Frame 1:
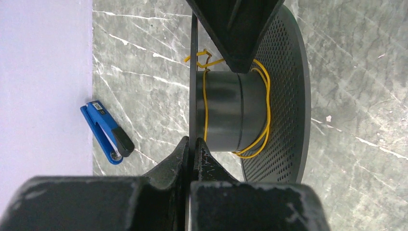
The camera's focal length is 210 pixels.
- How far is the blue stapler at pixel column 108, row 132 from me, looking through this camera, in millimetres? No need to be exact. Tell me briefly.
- Maybe 453 millimetres.
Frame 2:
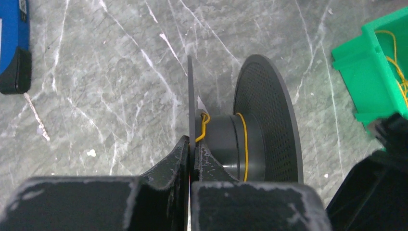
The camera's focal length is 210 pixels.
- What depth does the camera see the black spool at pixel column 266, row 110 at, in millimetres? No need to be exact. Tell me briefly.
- Approximately 163 millimetres.
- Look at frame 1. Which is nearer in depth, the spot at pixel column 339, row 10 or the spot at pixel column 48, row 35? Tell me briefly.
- Should be the spot at pixel column 339, row 10.
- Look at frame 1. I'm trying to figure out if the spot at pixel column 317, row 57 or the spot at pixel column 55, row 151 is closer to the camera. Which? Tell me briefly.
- That would be the spot at pixel column 317, row 57.
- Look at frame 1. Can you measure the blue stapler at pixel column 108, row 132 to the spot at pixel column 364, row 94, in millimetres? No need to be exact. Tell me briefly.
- That's roughly 454 millimetres.
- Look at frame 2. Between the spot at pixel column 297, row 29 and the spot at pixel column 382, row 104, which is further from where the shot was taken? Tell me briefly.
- Probably the spot at pixel column 297, row 29.
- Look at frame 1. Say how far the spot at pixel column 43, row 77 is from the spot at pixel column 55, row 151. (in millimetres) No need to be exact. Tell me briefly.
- It comes to 185 millimetres.
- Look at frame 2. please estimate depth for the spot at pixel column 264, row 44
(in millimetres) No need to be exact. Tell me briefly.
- About 329 millimetres.
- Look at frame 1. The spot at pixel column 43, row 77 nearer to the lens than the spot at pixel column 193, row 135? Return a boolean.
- False
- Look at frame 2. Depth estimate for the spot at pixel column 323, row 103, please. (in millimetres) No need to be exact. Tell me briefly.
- Maybe 331 millimetres.
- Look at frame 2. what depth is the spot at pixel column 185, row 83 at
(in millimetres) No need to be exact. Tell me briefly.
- 319 millimetres from the camera.
